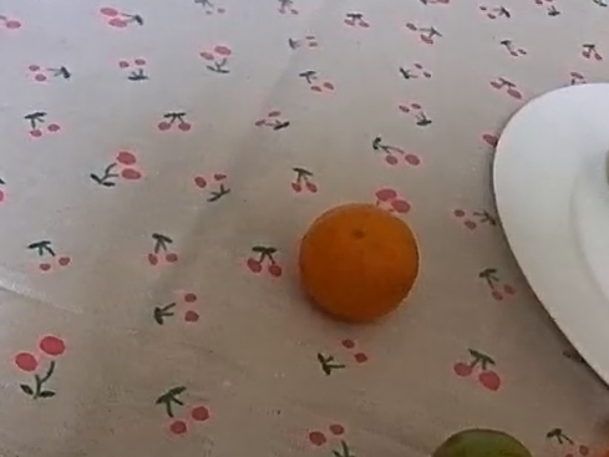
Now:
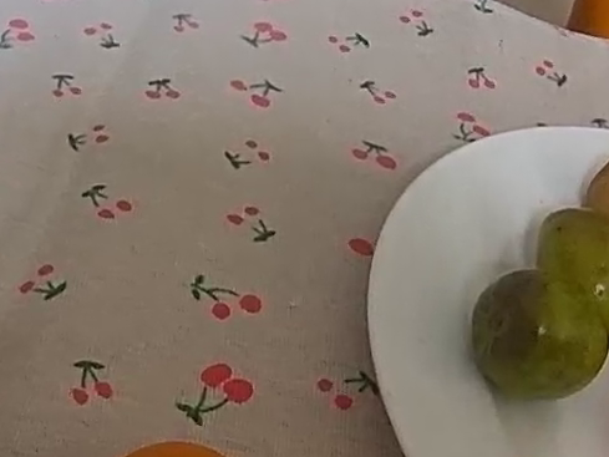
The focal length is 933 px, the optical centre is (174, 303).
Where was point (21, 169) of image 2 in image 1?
[254, 54]
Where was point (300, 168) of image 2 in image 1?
[451, 87]
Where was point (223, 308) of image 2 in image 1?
[392, 158]
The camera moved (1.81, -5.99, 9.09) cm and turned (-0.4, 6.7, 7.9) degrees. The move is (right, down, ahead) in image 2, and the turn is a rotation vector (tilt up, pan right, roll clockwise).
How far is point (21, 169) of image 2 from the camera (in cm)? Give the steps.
Match in image 1: (254, 54)
Lens distortion: too large to triangulate
Depth ≈ 24.8 cm
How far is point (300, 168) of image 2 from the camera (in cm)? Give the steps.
Match in image 1: (451, 87)
Lens distortion: too large to triangulate
Depth ≈ 26.5 cm
